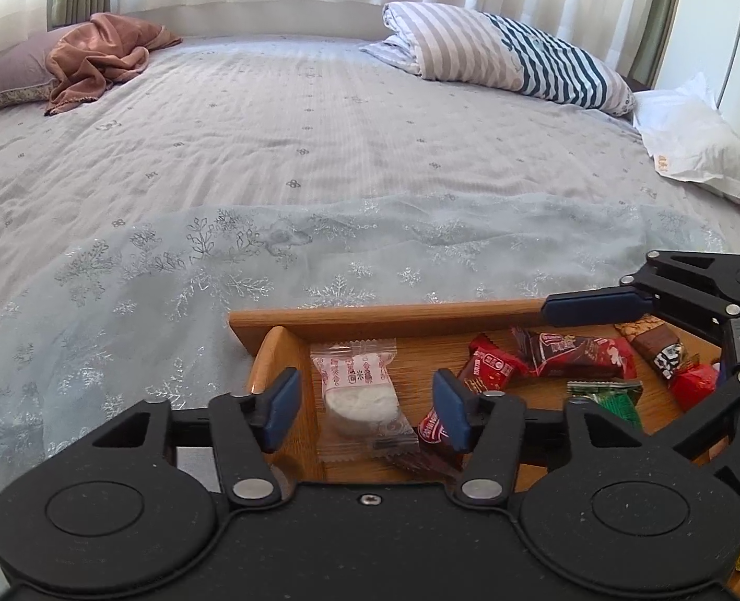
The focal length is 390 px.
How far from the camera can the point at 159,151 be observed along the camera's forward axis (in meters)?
0.380

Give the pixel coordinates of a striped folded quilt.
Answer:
(503, 51)

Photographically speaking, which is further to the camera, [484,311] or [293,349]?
[484,311]

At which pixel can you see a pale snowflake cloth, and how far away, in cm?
(268, 266), 25.8 cm

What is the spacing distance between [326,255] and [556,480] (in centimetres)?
23.8

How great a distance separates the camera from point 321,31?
1140 mm

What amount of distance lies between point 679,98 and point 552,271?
48.75 inches

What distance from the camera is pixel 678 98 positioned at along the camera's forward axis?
86.8cm

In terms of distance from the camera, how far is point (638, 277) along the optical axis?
0.526 ft

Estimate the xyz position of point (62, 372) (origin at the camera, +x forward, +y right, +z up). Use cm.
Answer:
(15.3, -15.8, -3.9)

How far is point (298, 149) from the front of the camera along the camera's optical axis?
414mm

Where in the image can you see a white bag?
[696,146]

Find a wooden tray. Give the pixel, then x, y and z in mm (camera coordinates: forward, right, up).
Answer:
[387, 312], at (219, 10, -7)

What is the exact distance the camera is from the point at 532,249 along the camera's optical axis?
1.054 feet

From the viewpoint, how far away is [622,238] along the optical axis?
367 mm

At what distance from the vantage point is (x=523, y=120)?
2.326 feet

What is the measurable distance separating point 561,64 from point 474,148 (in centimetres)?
83.8

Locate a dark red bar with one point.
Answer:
[576, 352]

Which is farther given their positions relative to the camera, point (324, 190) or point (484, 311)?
point (324, 190)

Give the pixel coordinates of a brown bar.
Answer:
(655,344)

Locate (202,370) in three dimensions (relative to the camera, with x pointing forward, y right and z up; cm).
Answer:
(19.1, -8.9, -3.8)

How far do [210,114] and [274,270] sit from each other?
370 mm

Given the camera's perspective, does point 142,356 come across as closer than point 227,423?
No
